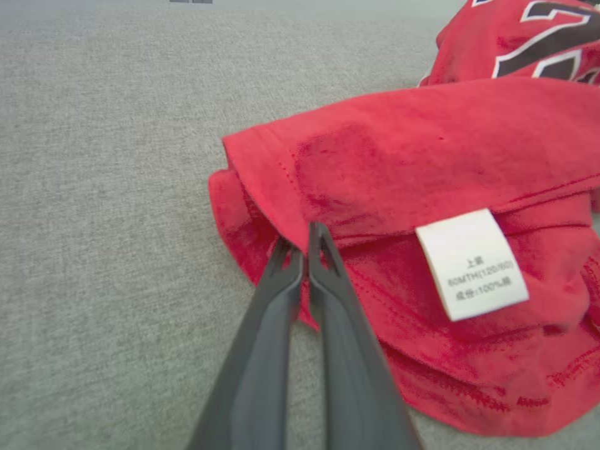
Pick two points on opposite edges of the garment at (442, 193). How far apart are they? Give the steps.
Actual span ≈ 14.2 cm
Edge pixels: (228, 135), (596, 235)
Span in pixels = √((596 − 228)² + (235 − 135)²) = 381 px
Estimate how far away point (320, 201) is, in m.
0.104
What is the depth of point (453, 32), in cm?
16.8
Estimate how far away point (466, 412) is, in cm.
10.3
